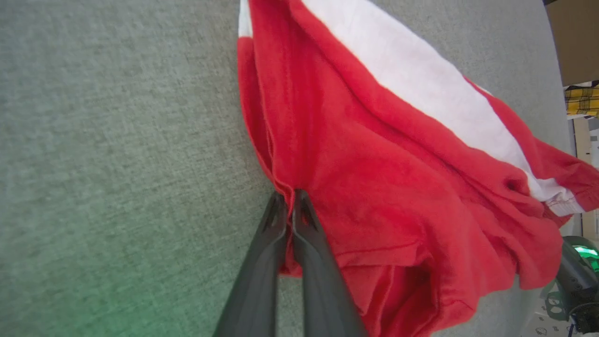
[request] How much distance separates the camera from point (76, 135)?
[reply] Around 74 millimeters.
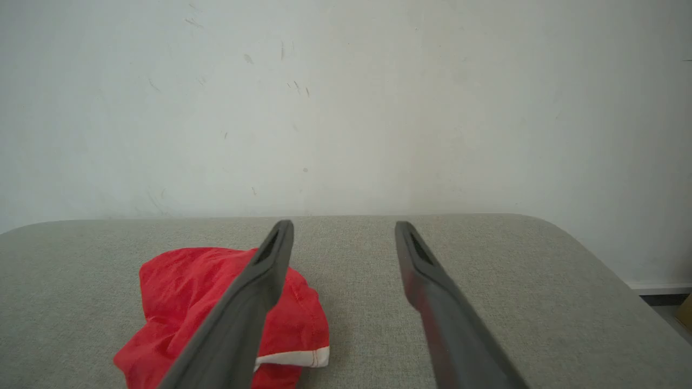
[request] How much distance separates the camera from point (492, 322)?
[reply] Around 250 millimeters.
